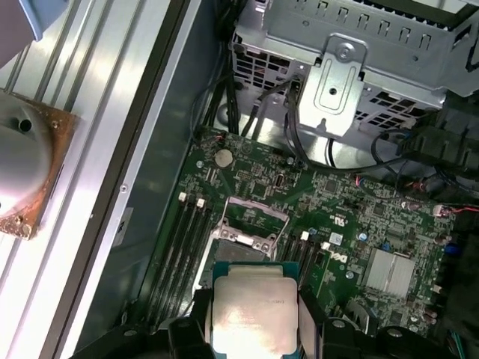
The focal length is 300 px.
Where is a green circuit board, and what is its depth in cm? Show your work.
Location: (338, 224)
Edges: (164, 221), (430, 296)
Size in the image = sqrt((430 - 164)**2 + (296 - 221)**2) = 276 px
Physical size ~ 30.1 cm
Distance from the camera = focal length * physical size / size in the image = 300 * 30.1 / 276 = 32.7 cm
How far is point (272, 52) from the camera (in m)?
0.260
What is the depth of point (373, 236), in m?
0.326
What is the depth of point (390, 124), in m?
0.323
